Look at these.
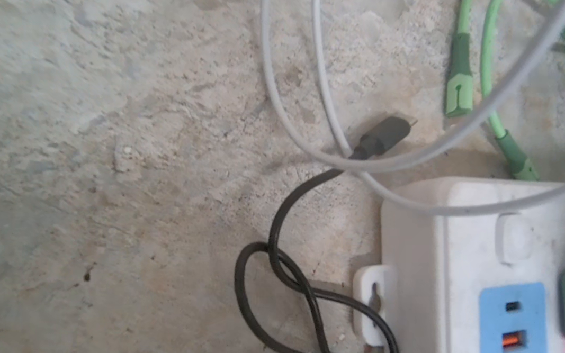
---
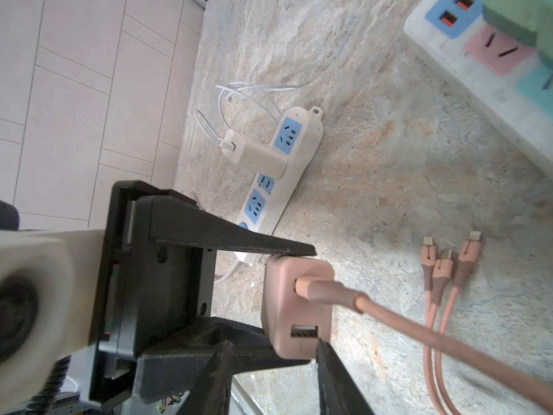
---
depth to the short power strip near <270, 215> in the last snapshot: 29 centimetres
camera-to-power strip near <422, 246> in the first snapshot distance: 11 centimetres
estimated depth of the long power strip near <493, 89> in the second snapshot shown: 14 centimetres
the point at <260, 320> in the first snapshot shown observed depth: 11 centimetres
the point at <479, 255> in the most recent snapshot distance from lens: 16 centimetres
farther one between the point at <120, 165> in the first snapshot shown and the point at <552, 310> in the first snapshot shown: the point at <552, 310> in the first snapshot shown
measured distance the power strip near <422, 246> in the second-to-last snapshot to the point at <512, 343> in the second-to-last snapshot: 5 centimetres
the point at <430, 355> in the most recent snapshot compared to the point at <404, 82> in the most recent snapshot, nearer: the point at <430, 355> in the most recent snapshot
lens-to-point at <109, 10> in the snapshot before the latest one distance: 11 centimetres
